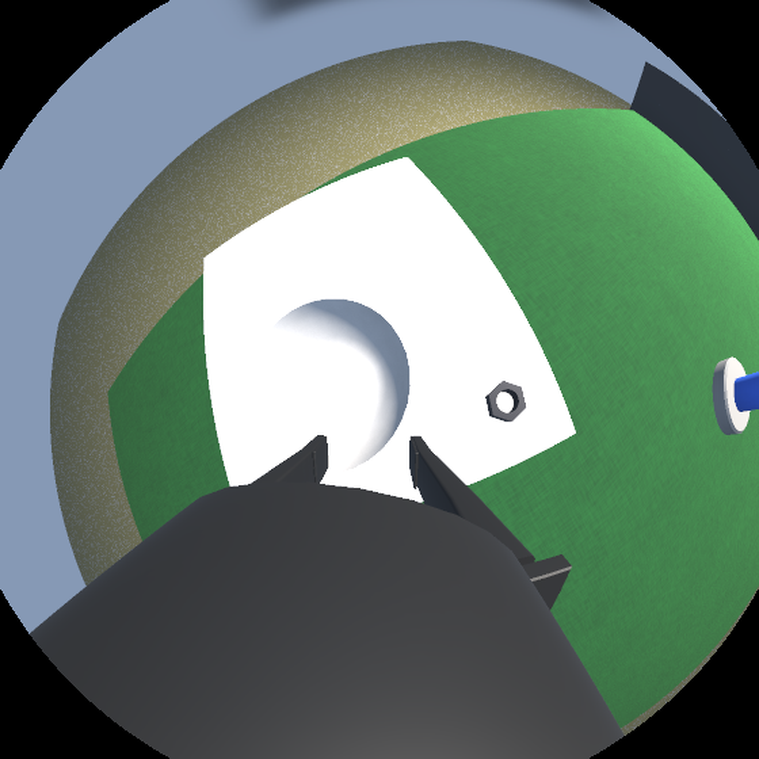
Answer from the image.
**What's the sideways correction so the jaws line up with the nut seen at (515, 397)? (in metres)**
I'd say 0.105 metres to the right.

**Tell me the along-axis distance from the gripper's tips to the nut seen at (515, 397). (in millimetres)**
Something like 19 millimetres.

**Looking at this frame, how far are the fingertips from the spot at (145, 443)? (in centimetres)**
That's about 32.3 centimetres.

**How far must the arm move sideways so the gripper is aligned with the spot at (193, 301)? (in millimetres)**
From here, 236 millimetres to the left.

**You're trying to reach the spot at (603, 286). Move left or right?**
Right.

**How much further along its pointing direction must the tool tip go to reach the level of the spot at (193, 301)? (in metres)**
Around 0.124 metres to go.

